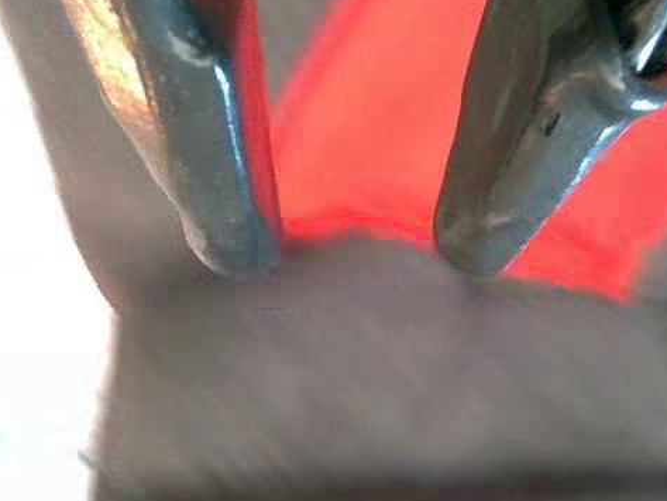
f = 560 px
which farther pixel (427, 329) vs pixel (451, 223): pixel (427, 329)
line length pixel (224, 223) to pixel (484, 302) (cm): 47.9
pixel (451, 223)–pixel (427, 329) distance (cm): 42.3
